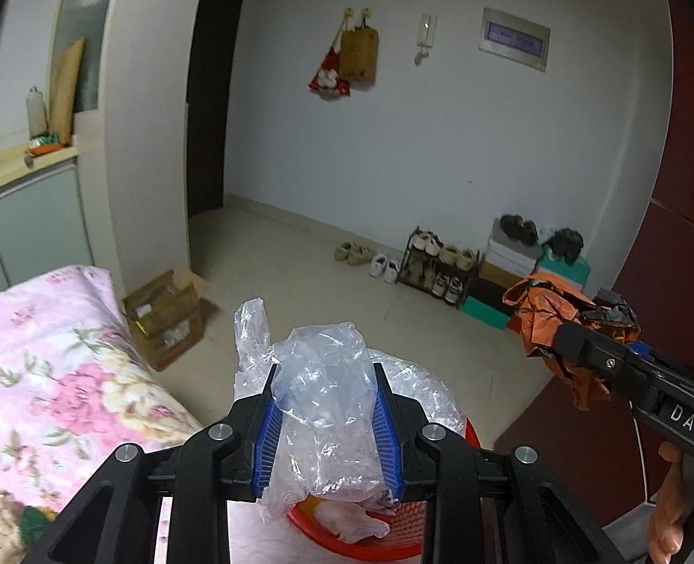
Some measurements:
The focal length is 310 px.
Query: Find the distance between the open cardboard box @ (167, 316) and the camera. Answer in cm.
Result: 93.3
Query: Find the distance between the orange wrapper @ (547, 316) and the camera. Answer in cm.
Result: 14.6
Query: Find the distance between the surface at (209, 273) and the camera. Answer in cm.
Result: 153.4
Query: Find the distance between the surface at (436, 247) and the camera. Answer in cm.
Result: 164.9
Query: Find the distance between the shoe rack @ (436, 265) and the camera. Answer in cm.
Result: 168.1
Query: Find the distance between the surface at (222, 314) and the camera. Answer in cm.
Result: 130.1
